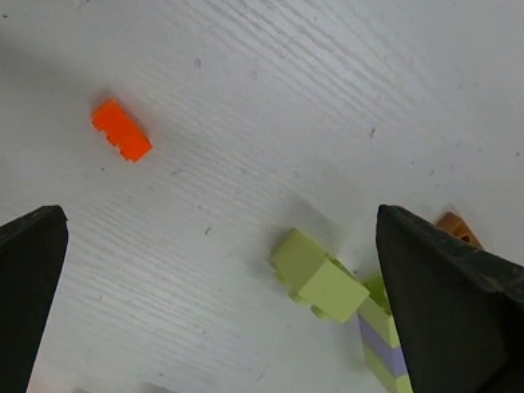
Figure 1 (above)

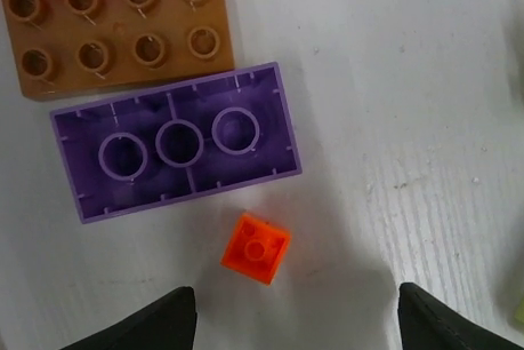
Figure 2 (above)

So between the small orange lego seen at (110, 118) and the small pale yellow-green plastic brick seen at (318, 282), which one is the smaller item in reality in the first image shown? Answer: the small orange lego
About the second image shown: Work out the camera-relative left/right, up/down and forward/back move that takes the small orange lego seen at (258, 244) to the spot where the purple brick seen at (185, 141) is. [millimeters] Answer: 21 millimetres left, 30 millimetres up, 3 millimetres back
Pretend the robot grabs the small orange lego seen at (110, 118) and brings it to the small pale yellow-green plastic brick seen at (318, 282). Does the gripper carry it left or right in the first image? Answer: right
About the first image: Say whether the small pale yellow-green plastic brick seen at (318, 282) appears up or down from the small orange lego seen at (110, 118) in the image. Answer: down
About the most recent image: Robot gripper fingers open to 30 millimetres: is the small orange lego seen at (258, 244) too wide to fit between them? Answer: no
